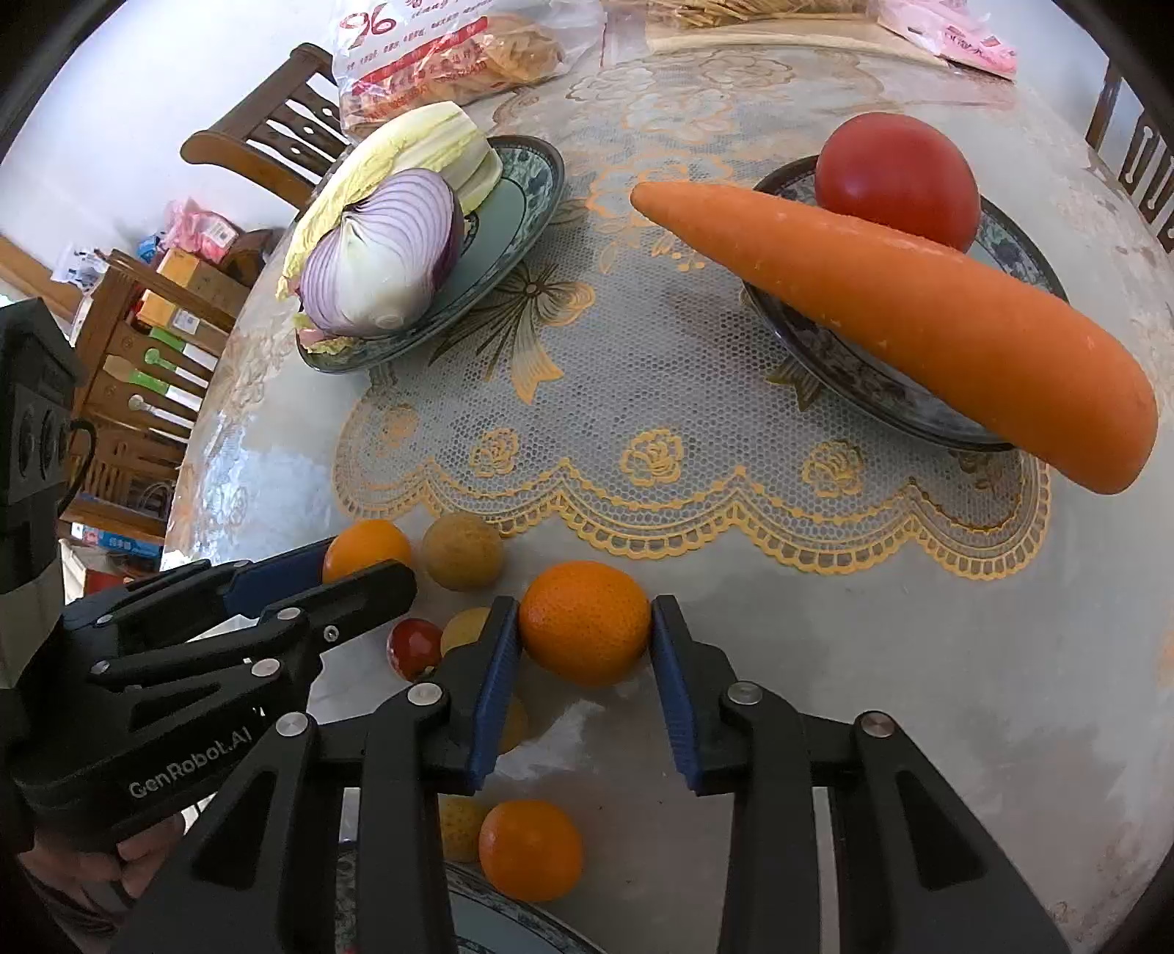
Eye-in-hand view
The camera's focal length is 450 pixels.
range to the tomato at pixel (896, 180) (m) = 0.092
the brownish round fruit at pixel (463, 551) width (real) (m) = 0.028
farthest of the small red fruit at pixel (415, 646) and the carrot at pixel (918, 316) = small red fruit
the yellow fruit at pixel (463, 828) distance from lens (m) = 0.111
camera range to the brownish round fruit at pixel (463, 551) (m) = 0.133
